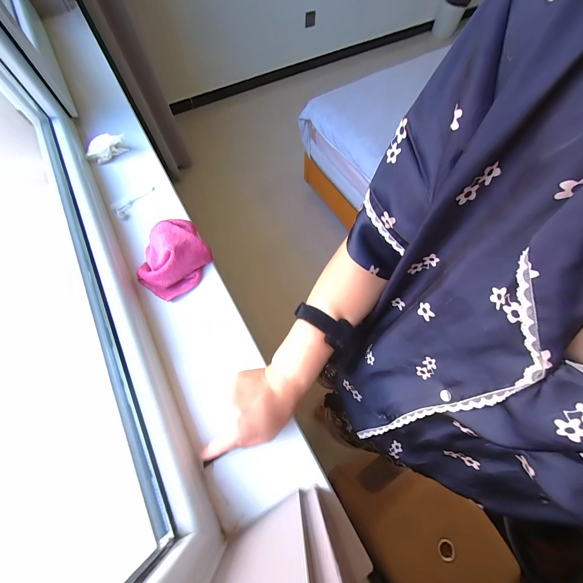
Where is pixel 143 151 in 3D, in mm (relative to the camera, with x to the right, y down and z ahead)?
(-314, -297, 540)

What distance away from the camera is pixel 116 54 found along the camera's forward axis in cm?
141.9

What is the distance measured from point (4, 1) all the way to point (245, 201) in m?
1.394

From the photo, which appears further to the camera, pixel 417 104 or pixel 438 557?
pixel 438 557

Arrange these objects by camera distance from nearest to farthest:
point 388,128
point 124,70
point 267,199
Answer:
point 388,128
point 124,70
point 267,199

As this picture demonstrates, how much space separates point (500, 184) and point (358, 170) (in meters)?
1.089

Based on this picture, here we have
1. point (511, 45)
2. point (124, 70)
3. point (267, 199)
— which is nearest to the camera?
point (511, 45)

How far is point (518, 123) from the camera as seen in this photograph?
150 mm

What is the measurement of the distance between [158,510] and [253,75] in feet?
8.961

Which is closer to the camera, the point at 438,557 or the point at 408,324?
the point at 408,324

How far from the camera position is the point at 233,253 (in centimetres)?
235.5

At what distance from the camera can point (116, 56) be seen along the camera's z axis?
4.684ft

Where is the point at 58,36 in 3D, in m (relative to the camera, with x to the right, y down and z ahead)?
(-0.713, -0.781, 0.781)

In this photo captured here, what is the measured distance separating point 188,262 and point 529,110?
0.391 m

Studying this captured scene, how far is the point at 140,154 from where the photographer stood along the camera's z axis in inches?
21.17

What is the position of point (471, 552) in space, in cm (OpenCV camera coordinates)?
(45.2, 65.6, 64.0)

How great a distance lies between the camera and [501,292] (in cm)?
18.7

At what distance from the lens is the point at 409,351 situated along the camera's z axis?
27.5cm

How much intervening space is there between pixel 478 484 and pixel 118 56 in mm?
2241

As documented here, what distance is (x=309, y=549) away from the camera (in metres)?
0.241

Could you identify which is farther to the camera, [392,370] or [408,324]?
[392,370]

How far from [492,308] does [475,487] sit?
0.809 feet

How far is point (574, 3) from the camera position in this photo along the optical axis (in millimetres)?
120
